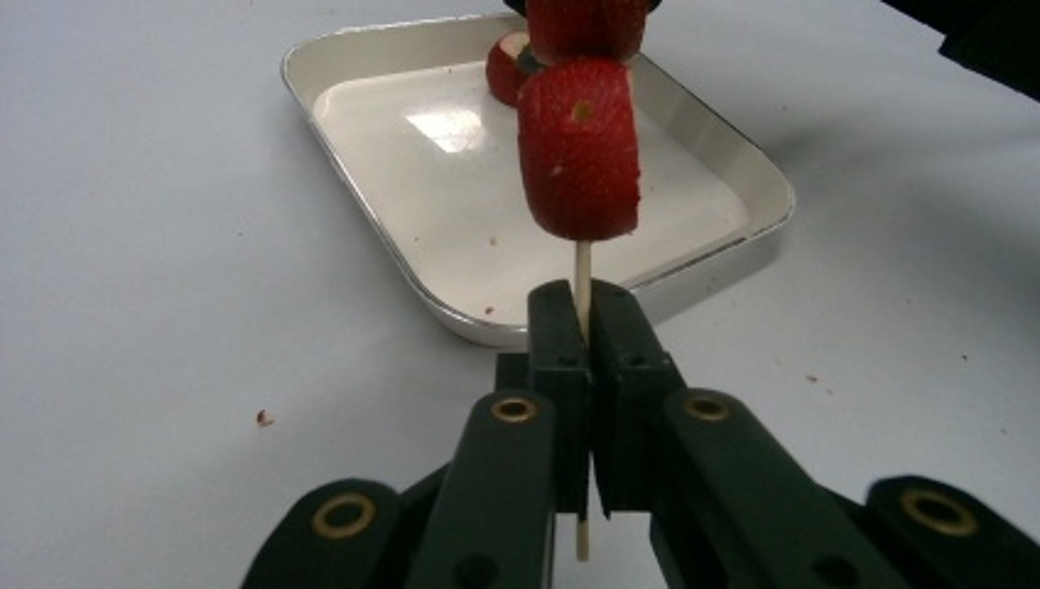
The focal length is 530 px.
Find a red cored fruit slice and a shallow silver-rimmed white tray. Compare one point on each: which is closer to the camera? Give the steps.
Red cored fruit slice: pixel (580, 153), depth ≈ 7.2 cm
Shallow silver-rimmed white tray: pixel (410, 121), depth ≈ 20.2 cm
Depths: 7.2 < 20.2
Answer: red cored fruit slice
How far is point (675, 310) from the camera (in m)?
0.171
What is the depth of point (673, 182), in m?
0.210
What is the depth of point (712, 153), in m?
0.218
